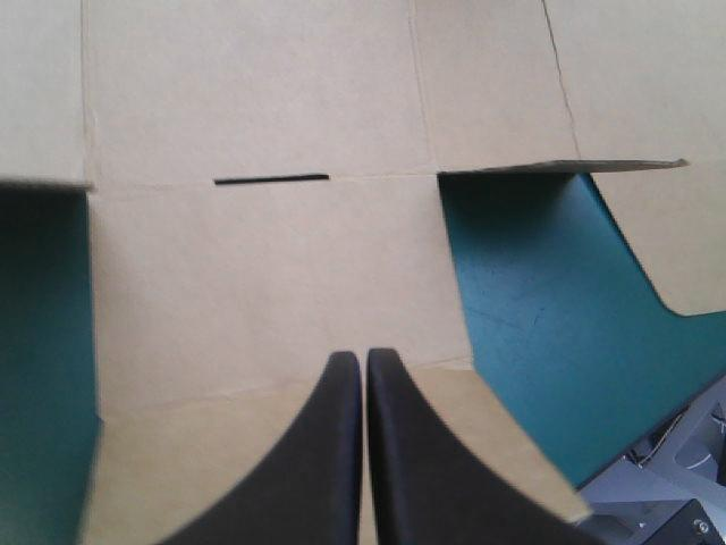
Q: Measure the straight-line distance from the spot at <273, 301> to the spot at <506, 232>. I need it in cm.
A: 13.7
Q: As seen in the photo, which lies farther from the camera: the spot at <51, 501> or the spot at <90, 116>?
A: spot at <90, 116>
Q: What distance is the spot at <344, 449> from the camera at? I need it in cm.
A: 8.0
Q: Depth-wise, the spot at <306, 493> or the spot at <506, 232>: which comes first?
A: spot at <306, 493>
Q: what is distance of the spot at <273, 301> to the camera
I need it in cm.
A: 27.9
Q: Find the distance between the spot at <178, 401> and the camera. I need it in cm.
A: 25.7
